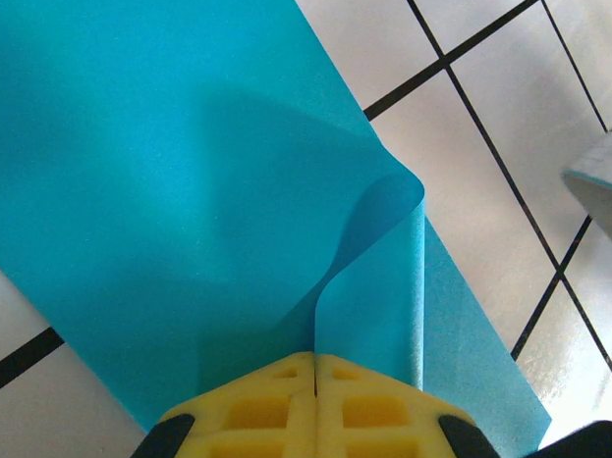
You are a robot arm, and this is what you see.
- If you measured straight from the paper located at x=169, y=182 to the spot at x=250, y=40 with a ruler, what would you get? (in millimeters)
= 46
- Which of the two, the spot at x=448, y=366 or the paper located at x=169, y=182, is further from the camera?
= spot at x=448, y=366
- Which of the spot at x=498, y=46 and the spot at x=21, y=44 is the camera farther from?
= spot at x=498, y=46
- closer to camera: the spot at x=284, y=201 or the spot at x=382, y=413?
= spot at x=382, y=413
- Taking depth into account, what's the distance between the spot at x=448, y=366 and the spot at x=284, y=201? (in millimeters)
= 74
- How distant is the spot at x=382, y=413 from the spot at x=498, y=46? (in millimeters)
= 165
